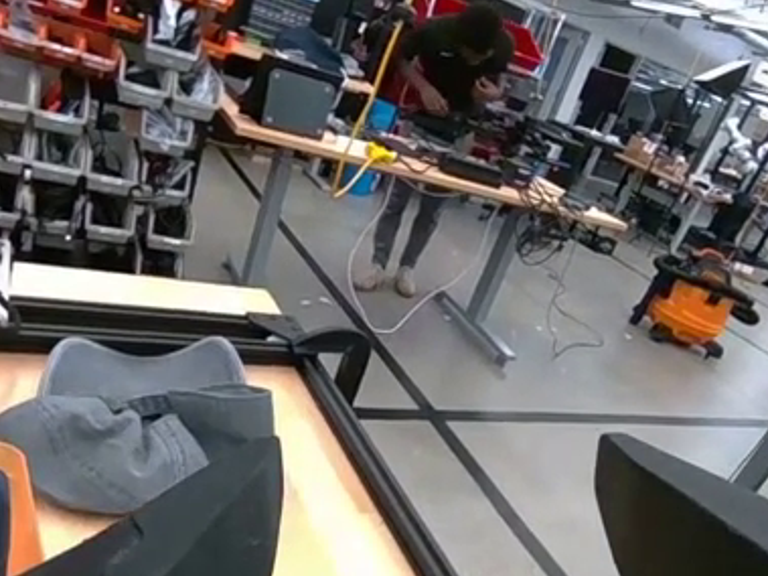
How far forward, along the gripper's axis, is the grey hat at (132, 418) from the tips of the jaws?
0.347 m.
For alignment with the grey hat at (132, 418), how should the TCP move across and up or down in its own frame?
Left by 0.193 m / down by 0.168 m.
